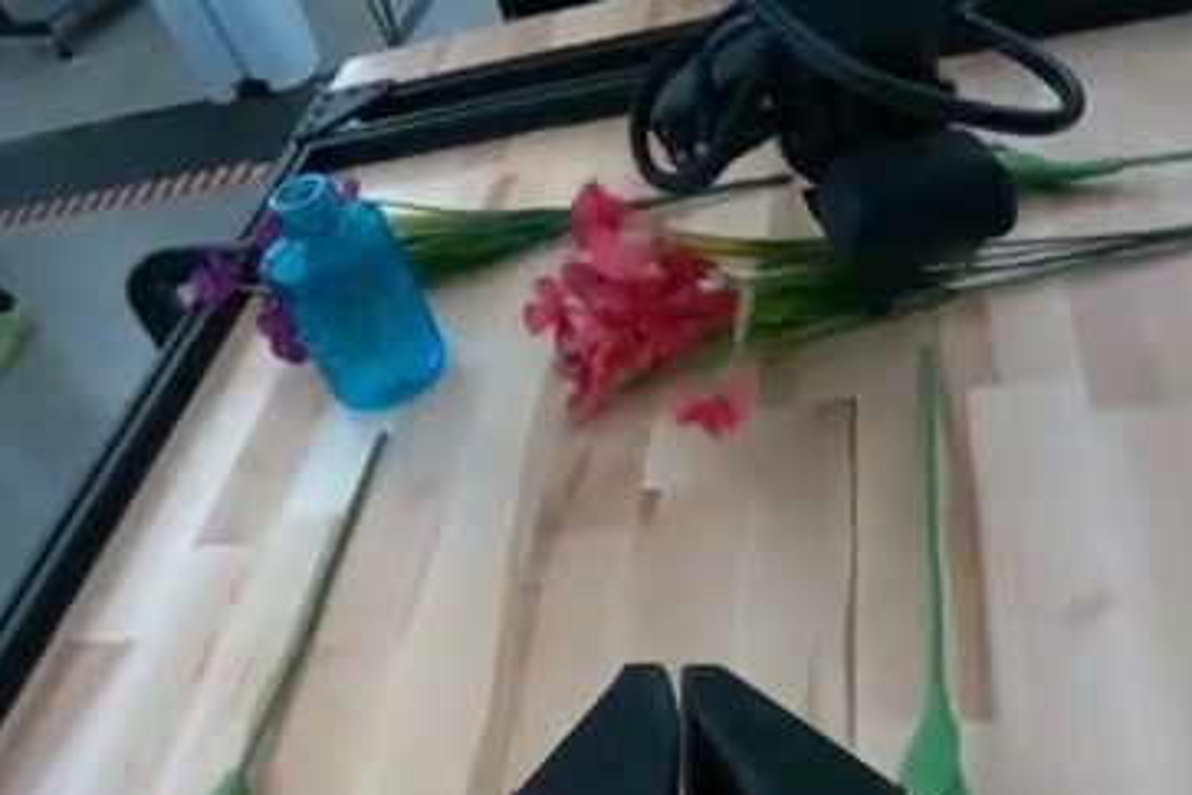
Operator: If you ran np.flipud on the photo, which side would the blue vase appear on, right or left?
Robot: left
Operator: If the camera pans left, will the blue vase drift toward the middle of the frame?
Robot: yes
